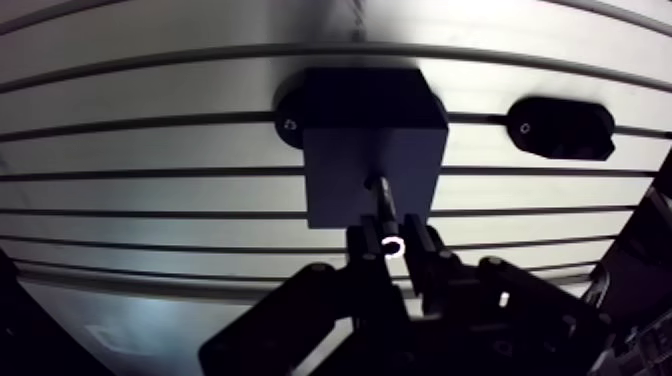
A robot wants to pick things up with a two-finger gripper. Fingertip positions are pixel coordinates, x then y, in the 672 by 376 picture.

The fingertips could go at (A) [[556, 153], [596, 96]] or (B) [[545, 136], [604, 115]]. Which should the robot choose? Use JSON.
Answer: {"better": "A", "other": "too_narrow"}

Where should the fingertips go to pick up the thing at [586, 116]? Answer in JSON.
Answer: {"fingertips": [[569, 161], [585, 84]]}

